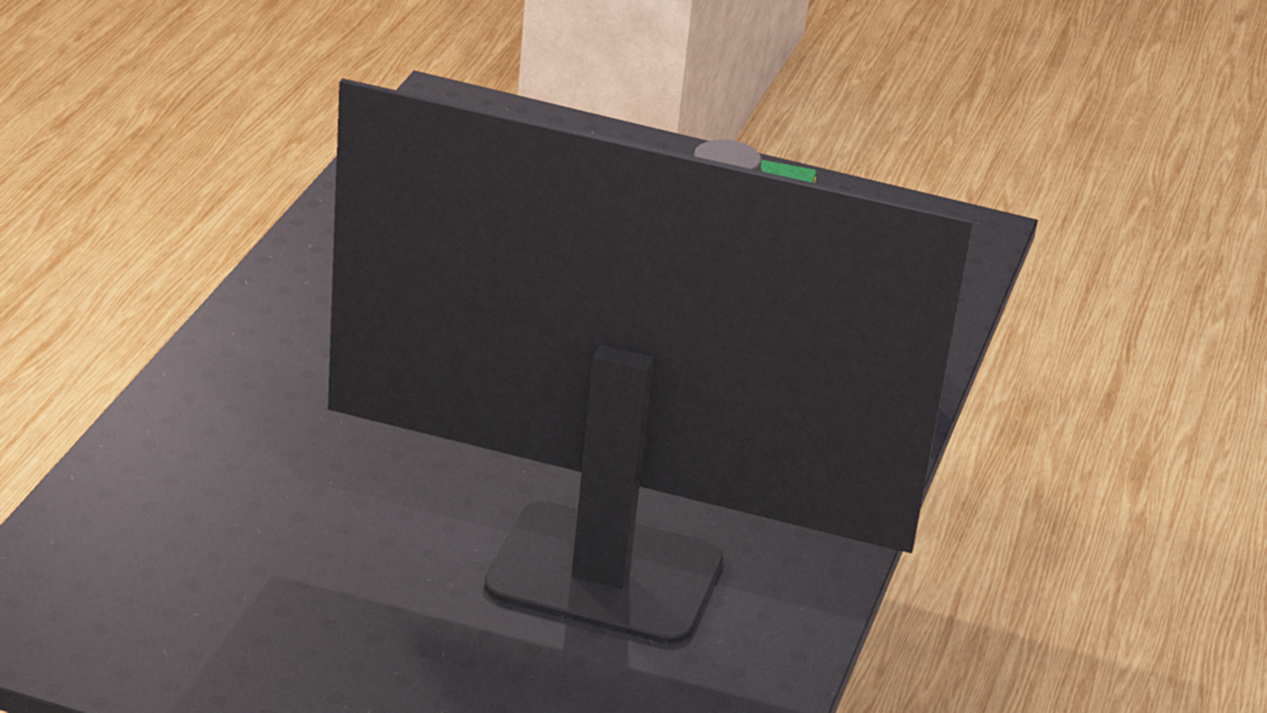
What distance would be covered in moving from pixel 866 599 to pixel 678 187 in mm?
530

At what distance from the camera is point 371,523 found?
9.393ft

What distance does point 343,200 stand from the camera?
105.28 inches

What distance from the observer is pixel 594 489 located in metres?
2.736

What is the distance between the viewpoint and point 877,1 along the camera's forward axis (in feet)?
17.970

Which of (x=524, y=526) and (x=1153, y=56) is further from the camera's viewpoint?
(x=1153, y=56)

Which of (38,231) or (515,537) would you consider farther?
(38,231)

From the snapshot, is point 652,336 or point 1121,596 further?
point 1121,596

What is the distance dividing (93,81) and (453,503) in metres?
2.248

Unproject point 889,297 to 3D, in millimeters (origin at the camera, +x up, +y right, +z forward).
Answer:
(55, 239, 2555)

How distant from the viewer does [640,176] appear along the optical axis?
2.564m

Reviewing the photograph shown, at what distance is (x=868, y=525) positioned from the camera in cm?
269.6

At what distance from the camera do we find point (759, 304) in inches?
102.35

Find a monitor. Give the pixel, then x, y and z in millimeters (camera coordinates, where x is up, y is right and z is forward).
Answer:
(636, 340), at (16, 3, 2661)

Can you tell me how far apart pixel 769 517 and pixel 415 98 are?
546 millimetres

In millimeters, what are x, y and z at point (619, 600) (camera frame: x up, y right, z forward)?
(-247, -15, 2777)

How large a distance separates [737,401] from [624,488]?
6.05 inches

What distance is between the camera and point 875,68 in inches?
205.92
